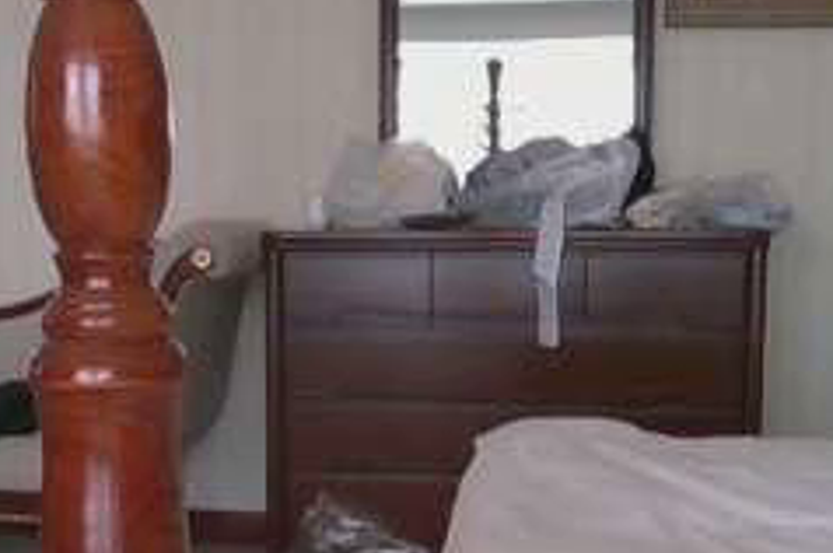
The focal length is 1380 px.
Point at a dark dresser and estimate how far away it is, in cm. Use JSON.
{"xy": [400, 334], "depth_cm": 329.3}
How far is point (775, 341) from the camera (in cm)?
360.6
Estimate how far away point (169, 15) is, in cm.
379.8
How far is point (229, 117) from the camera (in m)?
3.809
